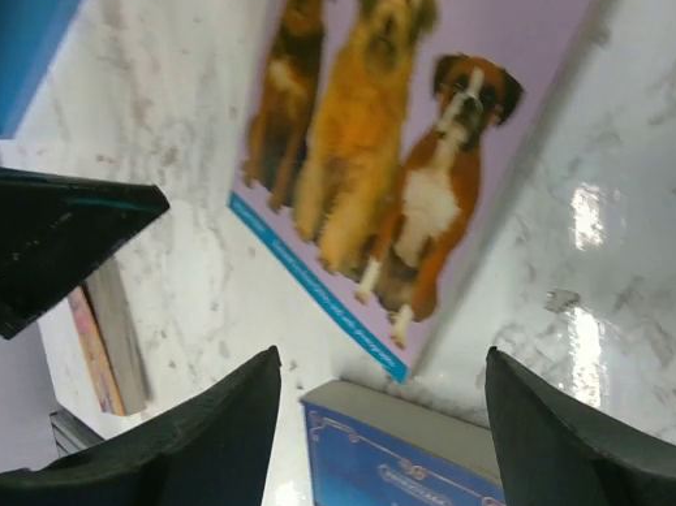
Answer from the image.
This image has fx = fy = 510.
**Horizontally in the image, which side of the pale purple cover @ (519, 24) is the gripper on?**
left

**Would the gripper's fingertips be past the pale purple cover @ (519, 24) after a 4 cm push forward? Write 1 for yes and 0 for no.**
0

**To place the pale purple cover @ (519, 24) at the dog book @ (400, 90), which direction across the image would it travel, left or right?**
left

**Would the fingertips overshoot the dog book if the gripper advanced 6 cm? Write 1 for yes and 0 for no.**
0

